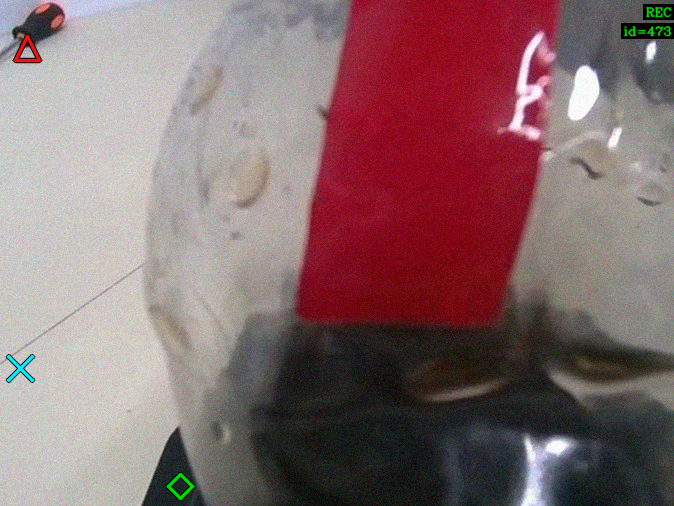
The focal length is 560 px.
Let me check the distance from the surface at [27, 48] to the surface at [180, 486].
About 643mm
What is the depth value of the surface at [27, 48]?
About 584mm
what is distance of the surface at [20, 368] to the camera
About 243mm
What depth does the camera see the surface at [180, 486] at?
About 67mm
